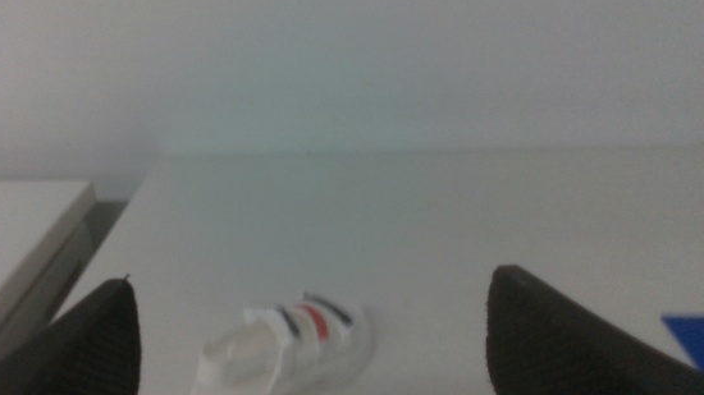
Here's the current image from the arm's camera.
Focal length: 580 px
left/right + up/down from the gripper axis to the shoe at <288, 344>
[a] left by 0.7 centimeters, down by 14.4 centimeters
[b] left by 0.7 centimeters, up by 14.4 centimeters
[a]

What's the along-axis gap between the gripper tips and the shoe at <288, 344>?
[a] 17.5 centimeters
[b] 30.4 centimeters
[a]

